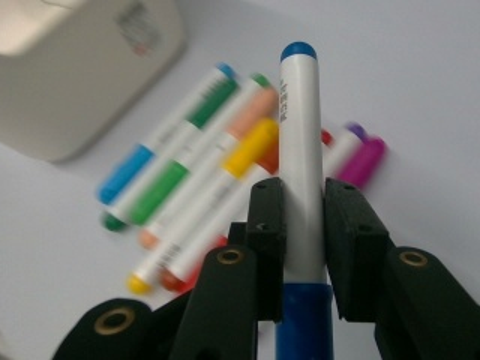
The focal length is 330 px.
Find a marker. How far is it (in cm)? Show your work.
Pixel: (149, 149)
Edges: (101, 199), (231, 69)
Span in the image = √((231 - 101)² + (199 - 69)²) = 184 px
Physical span ≈ 13.4 cm
Depth = focal length · physical span / span in the image = 330 · 13.4 / 184 = 24.0 cm
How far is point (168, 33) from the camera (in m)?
0.259
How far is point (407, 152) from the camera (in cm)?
20.4
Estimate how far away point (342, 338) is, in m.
0.162
